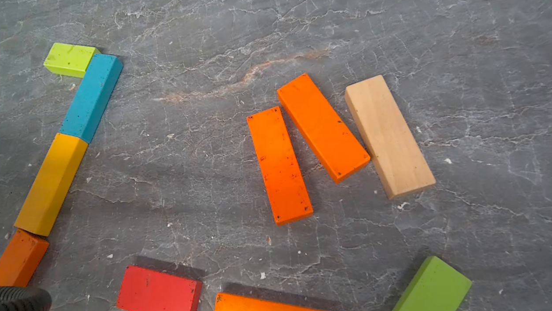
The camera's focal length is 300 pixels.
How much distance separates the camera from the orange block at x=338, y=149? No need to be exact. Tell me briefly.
9 in, roughly.
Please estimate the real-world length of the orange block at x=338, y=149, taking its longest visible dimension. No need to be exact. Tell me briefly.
I make the orange block at x=338, y=149 about 4 in.
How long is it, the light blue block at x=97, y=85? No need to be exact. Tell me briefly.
It comes to about 4 in.
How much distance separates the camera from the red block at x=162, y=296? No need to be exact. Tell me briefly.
I'd estimate 9 in.
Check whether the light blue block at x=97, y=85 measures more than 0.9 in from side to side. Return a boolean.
True
